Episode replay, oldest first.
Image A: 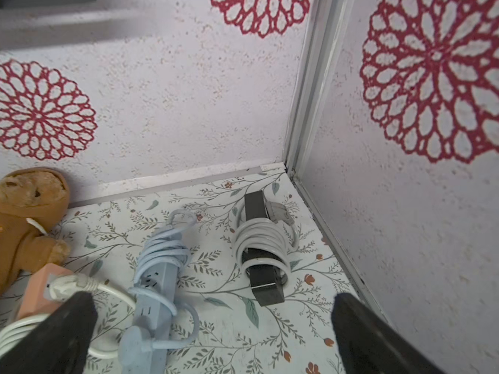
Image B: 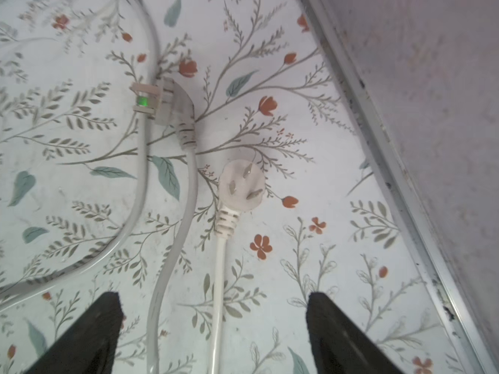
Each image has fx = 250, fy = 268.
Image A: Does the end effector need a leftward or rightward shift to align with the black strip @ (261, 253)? right
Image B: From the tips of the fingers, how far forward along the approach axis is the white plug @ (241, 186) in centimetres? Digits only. 8.8
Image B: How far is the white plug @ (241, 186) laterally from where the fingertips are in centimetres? right by 1.8
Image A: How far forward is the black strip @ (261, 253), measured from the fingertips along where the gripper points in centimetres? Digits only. 18.5
